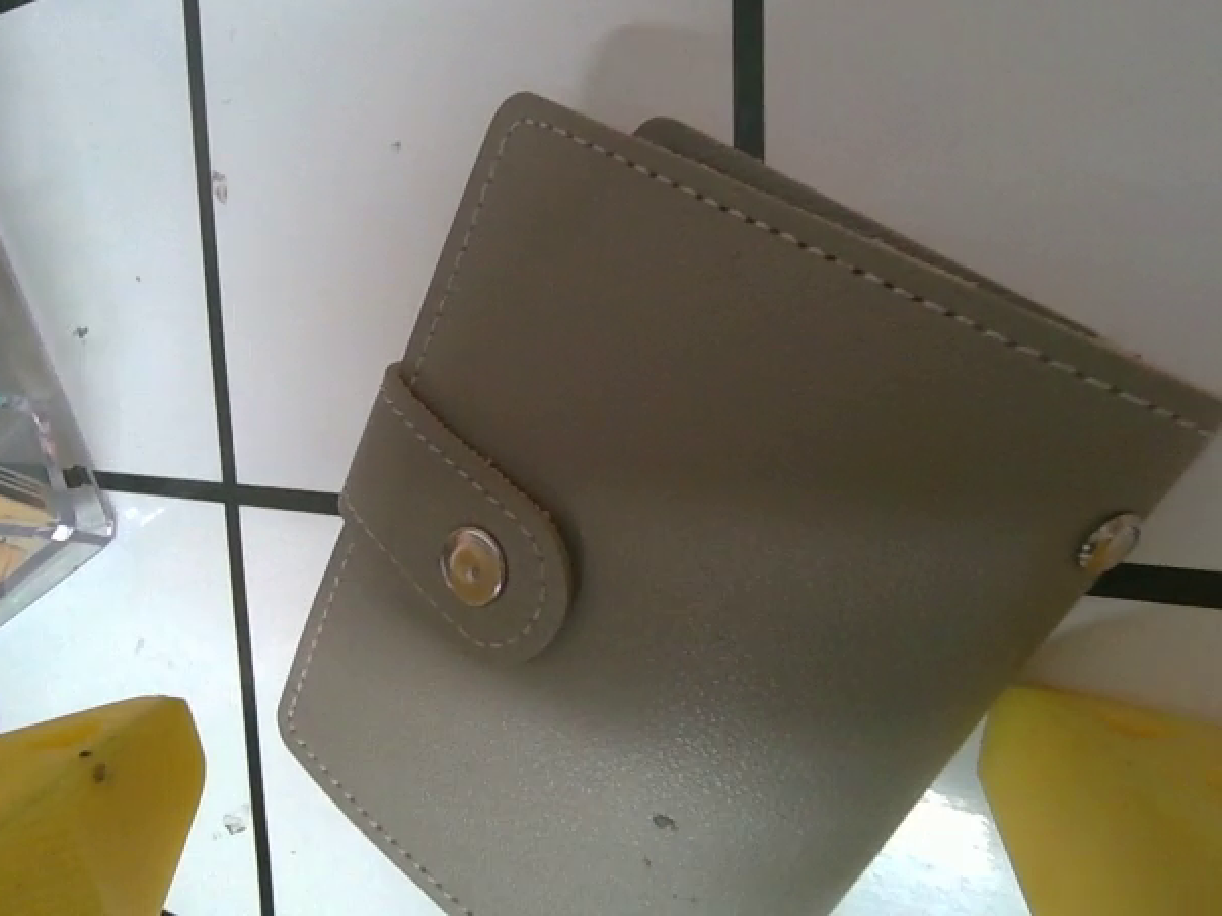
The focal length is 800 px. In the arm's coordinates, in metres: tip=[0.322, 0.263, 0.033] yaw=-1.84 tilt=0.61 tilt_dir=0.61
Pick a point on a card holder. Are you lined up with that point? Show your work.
Card holder: at (736, 552)
Where the gripper would land if lowered straight down: (603, 722)
Error right in the picture ≈ 0.017 m
Error up in the picture ≈ 0.022 m
Picture right, in the arm's axes = (cos(yaw), sin(yaw)) = (cos(-1.84), sin(-1.84)) = (-0.266, -0.964)
Picture up, in the arm's axes = (-sin(yaw), cos(yaw)) = (0.964, -0.266)
Move = error right × picture right + error up × picture up = 0.017 × (-0.266, -0.964) + 0.022 × (0.964, -0.266) = (0.017, -0.022) m
Goal = tip + move = (0.322, 0.263) + (0.017, -0.022) = (0.339, 0.241) m
Distance to move = √(0.017² + (-0.022)²) = 0.028 m
Lined up (within 0.02 m)? 0.028 ≥ 0.02, so no
